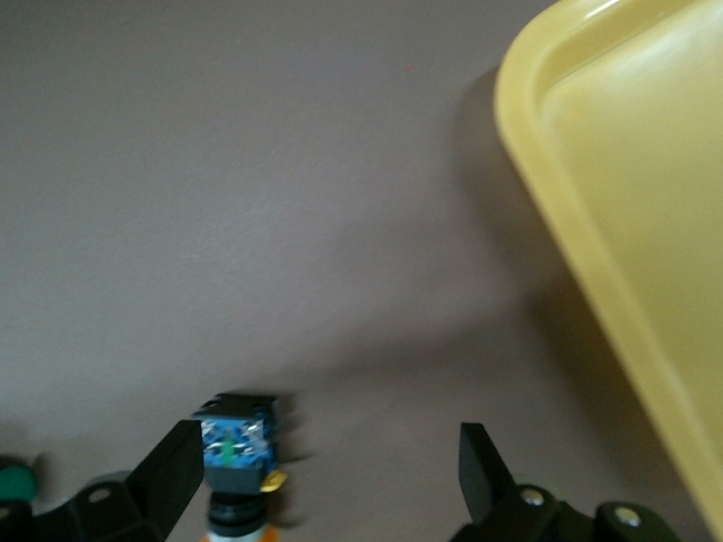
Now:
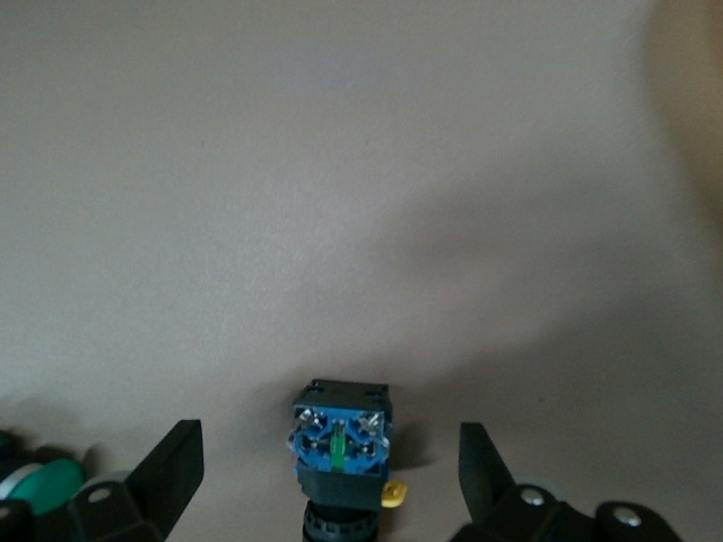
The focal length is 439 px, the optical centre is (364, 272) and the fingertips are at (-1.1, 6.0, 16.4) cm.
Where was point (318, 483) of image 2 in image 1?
[215, 476]
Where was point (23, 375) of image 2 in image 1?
out of view
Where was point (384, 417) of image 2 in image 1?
[264, 423]
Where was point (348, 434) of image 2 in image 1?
[233, 438]
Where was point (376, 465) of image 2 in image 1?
[256, 461]
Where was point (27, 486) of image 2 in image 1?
out of view
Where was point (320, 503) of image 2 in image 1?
[218, 491]
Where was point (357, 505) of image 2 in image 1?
[244, 491]
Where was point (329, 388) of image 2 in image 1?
[224, 403]
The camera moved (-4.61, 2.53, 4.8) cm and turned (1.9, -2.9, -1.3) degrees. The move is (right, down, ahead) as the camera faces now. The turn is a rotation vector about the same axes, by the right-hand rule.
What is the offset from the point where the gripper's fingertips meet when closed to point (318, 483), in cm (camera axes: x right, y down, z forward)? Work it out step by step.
Match in image 1: (215, 476)
Lens distortion: small
Without the rotation = (215, 476) rotated by (-1.9, 2.9, 1.3) degrees = (233, 487)
Parallax in x = 233 − 318 = -85 px
Pixels from centre = 233 − 364 = -131 px
Depth = (focal length × move right − pixels from centre × move ahead) ÷ parallax = (439 × (-4.61) − (-131) × 4.8) ÷ (-85) = (-2023.79 − (-628.8)) ÷ (-85) = -1394.99 ÷ (-85) = 16.4 cm
Right of the camera = (x − centre x) × depth ÷ focal length = (318 − 364) × 16.4 ÷ 439 = -1.7 cm
Down from the camera = (y − centre y) × depth ÷ focal length = (483 − 272) × 16.4 ÷ 439 = 7.9 cm
From the fingertips = (right, down, depth) − fingertips = (-1.7, 7.9, 16.4) − (-1.1, 6.0, 16.4) = (-0.6, 1.9, 0.0) cm
Between the fingers? no
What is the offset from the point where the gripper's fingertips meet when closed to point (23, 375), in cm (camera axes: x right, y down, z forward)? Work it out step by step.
Match in image 1: out of view, so can't triangulate
Depth ≈ 20.8 cm
Right of the camera ≈ -16.4 cm
Down from the camera ≈ 4.9 cm
From the fingertips = (right, down, depth) − fingertips = (-16.4, 4.9, 20.8) − (-1.1, 6.0, 16.4) = (-15.3, -1.1, 4.4) cm
Between the fingers? no
